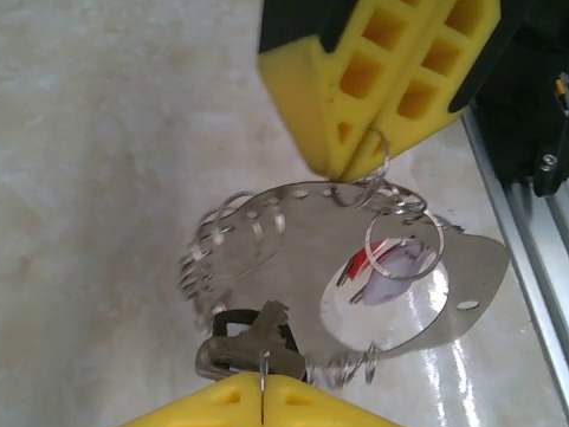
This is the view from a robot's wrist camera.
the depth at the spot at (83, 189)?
373 millimetres
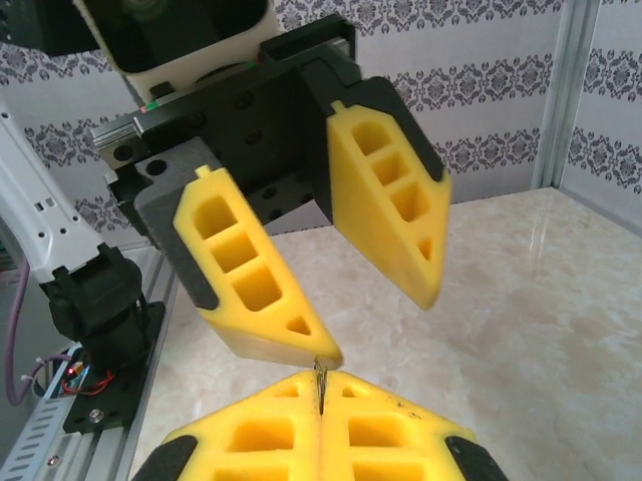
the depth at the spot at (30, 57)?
581 millimetres
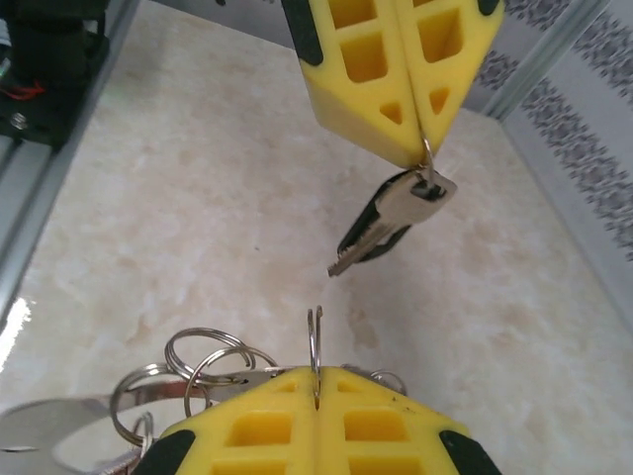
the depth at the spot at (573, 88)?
720 millimetres
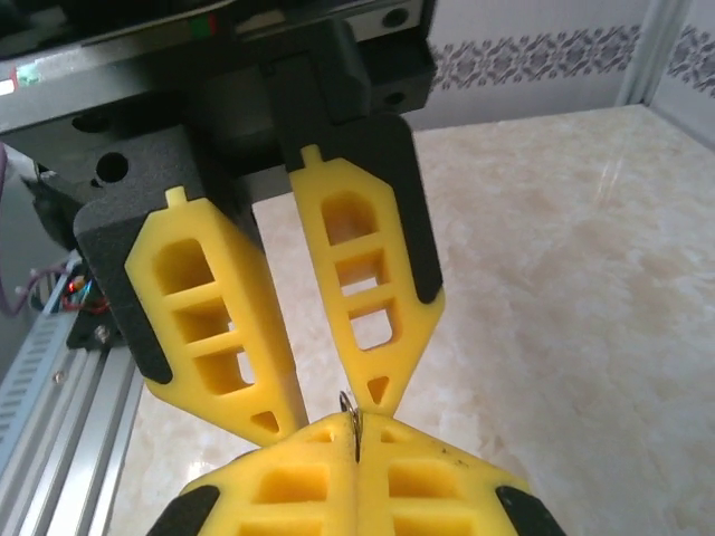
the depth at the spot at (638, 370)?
357 millimetres
